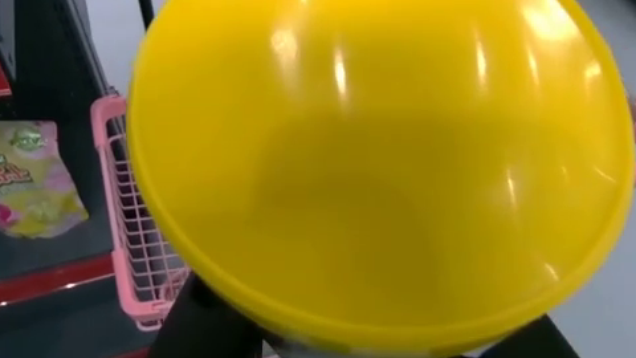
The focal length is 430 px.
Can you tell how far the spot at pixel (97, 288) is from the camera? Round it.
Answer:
1.02 m
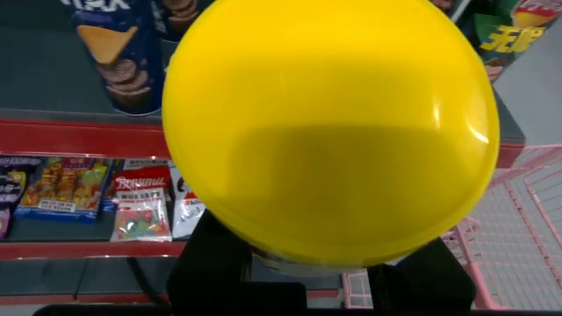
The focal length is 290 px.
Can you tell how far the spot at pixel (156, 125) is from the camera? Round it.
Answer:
0.31 m
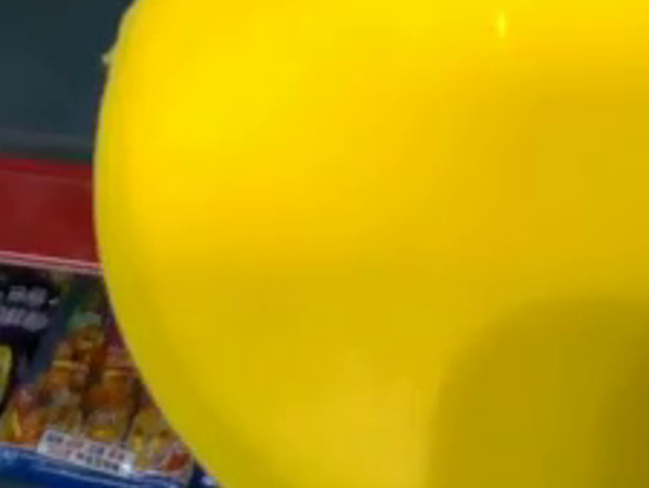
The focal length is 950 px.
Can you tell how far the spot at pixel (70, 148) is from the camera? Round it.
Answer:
0.38 m
